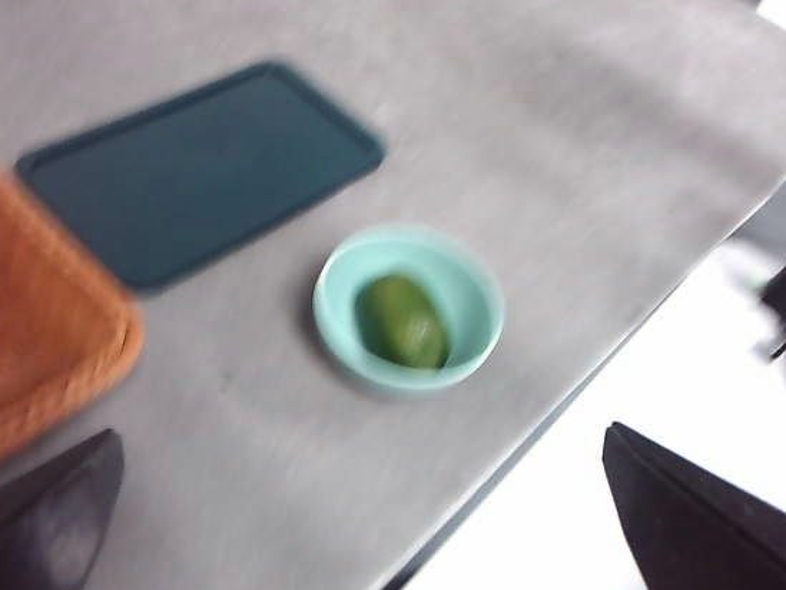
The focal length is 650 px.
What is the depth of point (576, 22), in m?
0.77
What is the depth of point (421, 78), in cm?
65.4
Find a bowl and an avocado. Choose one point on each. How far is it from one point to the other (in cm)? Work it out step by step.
Bowl: pixel (473, 291), depth ~ 45.1 cm
Avocado: pixel (405, 322), depth ~ 43.2 cm
Gap across the image ~ 5.2 cm
Depth gap = 45.1 - 43.2 = 1.9 cm
Distance = sqrt(gap across the image**2 + depth gap**2) = sqrt(5.2**2 + 1.9**2) = 5.5 cm
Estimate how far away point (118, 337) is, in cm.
35.2
